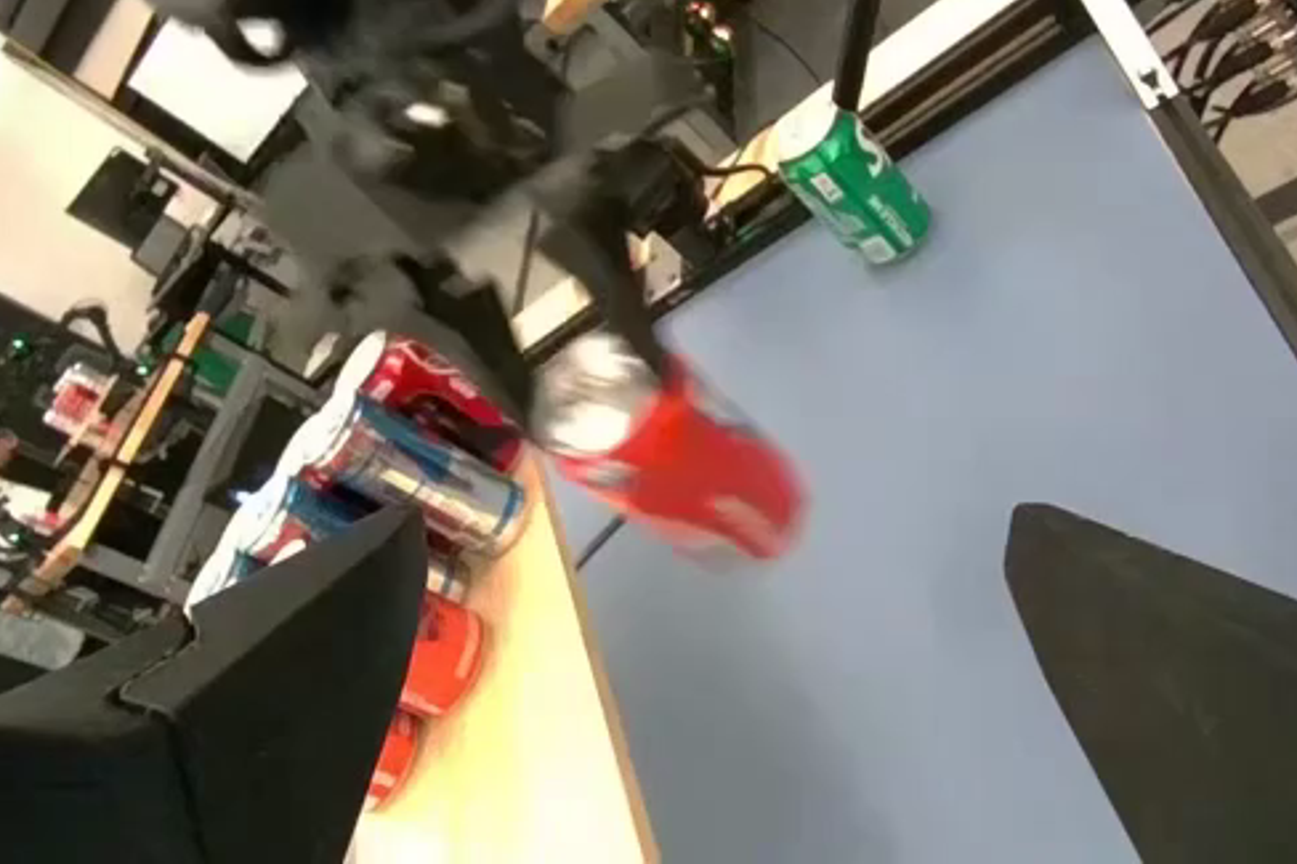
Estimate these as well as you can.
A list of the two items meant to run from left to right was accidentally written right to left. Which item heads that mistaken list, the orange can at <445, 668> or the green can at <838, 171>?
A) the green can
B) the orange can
A) the green can
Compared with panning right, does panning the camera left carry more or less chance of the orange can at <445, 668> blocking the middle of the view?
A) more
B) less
A) more
